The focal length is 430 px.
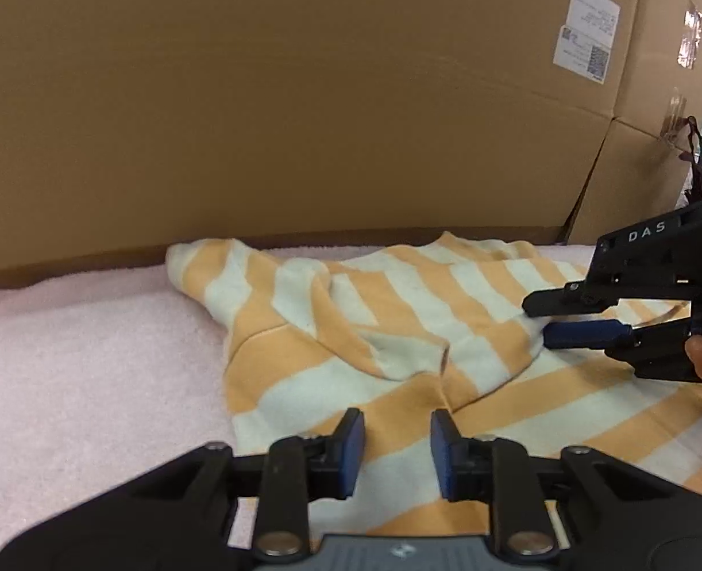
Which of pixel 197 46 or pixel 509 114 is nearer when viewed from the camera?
pixel 197 46

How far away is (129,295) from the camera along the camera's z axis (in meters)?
0.257

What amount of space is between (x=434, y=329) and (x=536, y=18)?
26.4 cm

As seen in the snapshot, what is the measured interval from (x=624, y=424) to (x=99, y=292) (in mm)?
329

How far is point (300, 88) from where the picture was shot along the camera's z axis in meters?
0.258

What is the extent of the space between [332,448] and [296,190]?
0.227 meters

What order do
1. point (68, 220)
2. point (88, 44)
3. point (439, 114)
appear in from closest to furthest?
point (88, 44) < point (68, 220) < point (439, 114)

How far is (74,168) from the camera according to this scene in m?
0.229

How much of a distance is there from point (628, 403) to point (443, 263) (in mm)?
166

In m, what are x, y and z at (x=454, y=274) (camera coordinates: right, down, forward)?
(0.073, -0.008, 0.301)

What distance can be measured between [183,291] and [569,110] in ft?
1.161

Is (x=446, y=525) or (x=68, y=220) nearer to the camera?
(x=446, y=525)

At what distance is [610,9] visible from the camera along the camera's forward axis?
28.8cm

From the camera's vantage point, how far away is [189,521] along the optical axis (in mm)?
64

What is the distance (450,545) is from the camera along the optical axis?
0.191 feet

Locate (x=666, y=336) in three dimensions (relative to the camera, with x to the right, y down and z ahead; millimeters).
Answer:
(173, 26, 190)

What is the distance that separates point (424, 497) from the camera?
0.481ft

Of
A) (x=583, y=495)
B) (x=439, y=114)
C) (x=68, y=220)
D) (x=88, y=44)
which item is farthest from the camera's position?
(x=439, y=114)

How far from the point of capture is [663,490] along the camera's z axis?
2.45 inches

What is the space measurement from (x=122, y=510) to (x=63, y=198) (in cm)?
24.9

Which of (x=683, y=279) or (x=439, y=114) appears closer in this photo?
(x=683, y=279)

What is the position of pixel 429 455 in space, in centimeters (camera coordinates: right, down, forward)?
(3.1, 6.9, 16.3)

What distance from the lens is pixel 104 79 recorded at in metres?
0.206
